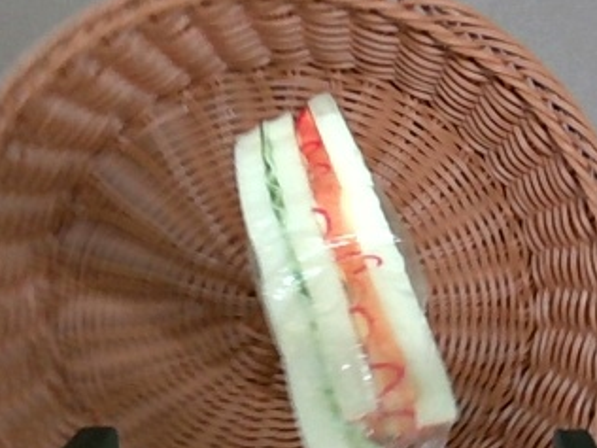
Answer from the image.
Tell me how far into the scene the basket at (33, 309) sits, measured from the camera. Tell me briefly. The basket at (33, 309) sits about 34.2 cm away.
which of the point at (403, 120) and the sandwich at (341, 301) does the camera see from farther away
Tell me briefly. The point at (403, 120) is the farther one.
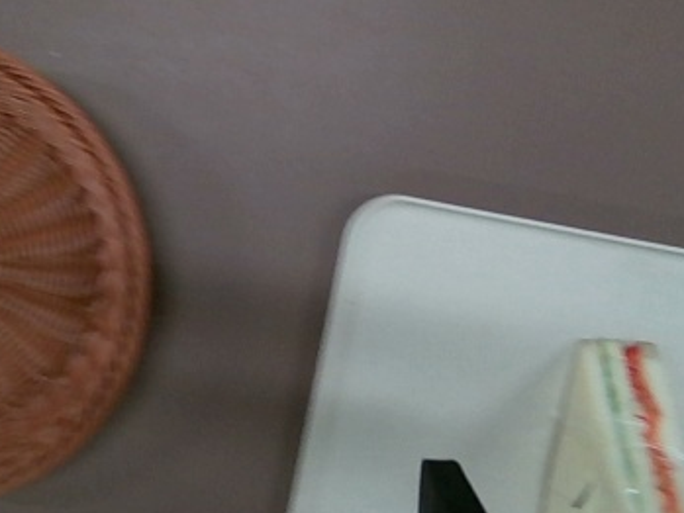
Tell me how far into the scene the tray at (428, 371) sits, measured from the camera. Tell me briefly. The tray at (428, 371) sits about 52.2 cm away.
